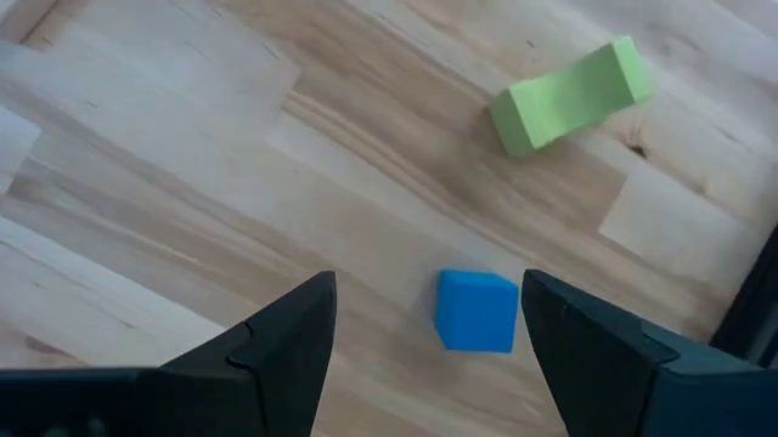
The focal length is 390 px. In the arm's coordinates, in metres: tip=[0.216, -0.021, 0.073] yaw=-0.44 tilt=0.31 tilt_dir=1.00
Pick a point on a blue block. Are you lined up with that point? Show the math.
Blue block: pixel (477, 311)
Spot straight below the gripper: (409, 249)
Offset right in the picture ≈ 0.028 m
Offset up in the picture ≈ -0.024 m
Picture right, in the arm's axes = (cos(yaw), sin(yaw)) = (cos(-0.44), sin(-0.44)) = (0.905, -0.426)
Picture up, in the arm's axes = (-sin(yaw), cos(yaw)) = (0.426, 0.905)
Move = offset right × picture right + offset up × picture up = 0.028 × (0.905, -0.426) + (-0.024) × (0.426, 0.905) = (0.015, -0.034) m
Target = tip + move = (0.216, -0.021) + (0.015, -0.034) = (0.231, -0.055) m
Length of the move = √(0.015² + (-0.034)²) = 0.037 m
Lined up (within 0.02 m)? 0.037 ≥ 0.02, so no
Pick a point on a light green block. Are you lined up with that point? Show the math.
Light green block: pixel (561, 102)
Spot straight below the gripper: (409, 249)
Offset right in the picture ≈ 0.069 m
Offset up in the picture ≈ 0.069 m
Picture right, in the arm's axes = (cos(yaw), sin(yaw)) = (cos(-0.44), sin(-0.44)) = (0.905, -0.426)
Picture up, in the arm's axes = (-sin(yaw), cos(yaw)) = (0.426, 0.905)
Move = offset right × picture right + offset up × picture up = 0.069 × (0.905, -0.426) + 0.069 × (0.426, 0.905) = (0.092, 0.033) m
Target = tip + move = (0.216, -0.021) + (0.092, 0.033) = (0.308, 0.012) m
Length of the move = √(0.092² + 0.033²) = 0.098 m
Lined up (within 0.02 m)? 0.098 ≥ 0.02, so no
